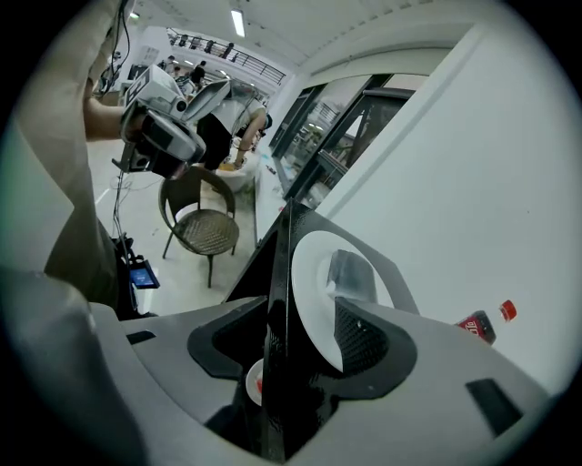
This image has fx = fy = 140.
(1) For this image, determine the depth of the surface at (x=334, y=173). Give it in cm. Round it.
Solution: I'd estimate 103 centimetres.
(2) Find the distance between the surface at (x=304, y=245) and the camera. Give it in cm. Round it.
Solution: It's about 14 centimetres away.
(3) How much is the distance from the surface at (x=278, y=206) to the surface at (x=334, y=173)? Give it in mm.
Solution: 698 millimetres or so.
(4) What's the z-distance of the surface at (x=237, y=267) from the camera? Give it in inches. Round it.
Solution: It's roughly 45 inches from the lens.
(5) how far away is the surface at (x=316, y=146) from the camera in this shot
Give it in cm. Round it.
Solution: It's 125 centimetres away.
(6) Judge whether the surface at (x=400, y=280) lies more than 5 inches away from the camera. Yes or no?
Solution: yes
